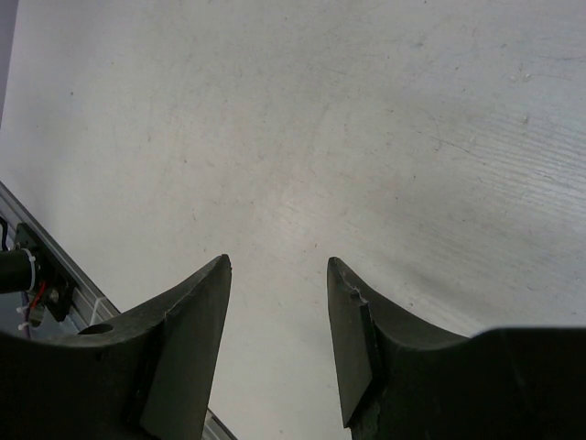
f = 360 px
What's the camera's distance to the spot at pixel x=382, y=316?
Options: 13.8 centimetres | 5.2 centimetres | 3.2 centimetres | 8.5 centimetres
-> 8.5 centimetres
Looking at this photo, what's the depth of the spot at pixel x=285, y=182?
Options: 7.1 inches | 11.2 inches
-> 11.2 inches
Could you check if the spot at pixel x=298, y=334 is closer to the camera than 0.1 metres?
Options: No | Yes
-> No
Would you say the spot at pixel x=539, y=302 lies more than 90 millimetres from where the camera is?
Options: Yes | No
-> Yes
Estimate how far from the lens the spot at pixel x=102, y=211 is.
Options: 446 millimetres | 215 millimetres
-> 446 millimetres
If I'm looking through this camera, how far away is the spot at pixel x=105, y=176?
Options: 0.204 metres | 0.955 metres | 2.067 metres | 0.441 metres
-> 0.441 metres
